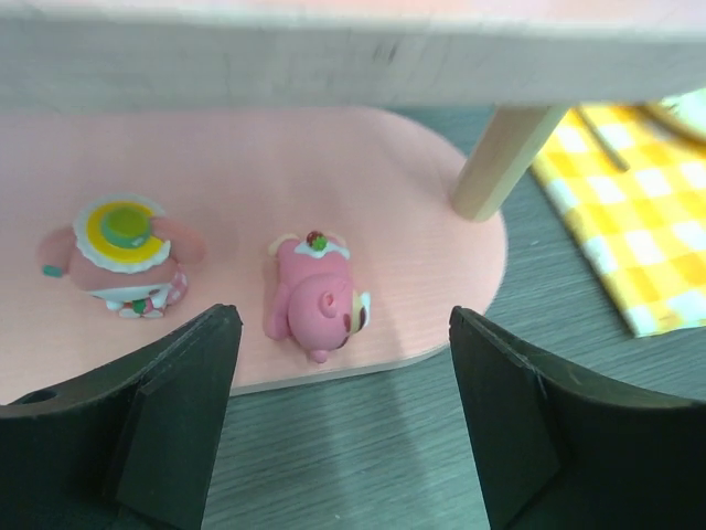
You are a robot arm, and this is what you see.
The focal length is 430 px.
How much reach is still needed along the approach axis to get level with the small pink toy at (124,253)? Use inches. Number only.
0.9
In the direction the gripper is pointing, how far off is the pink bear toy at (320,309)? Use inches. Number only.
0.7
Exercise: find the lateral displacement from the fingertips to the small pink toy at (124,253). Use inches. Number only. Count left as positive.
3.1
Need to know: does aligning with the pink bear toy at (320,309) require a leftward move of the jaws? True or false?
true
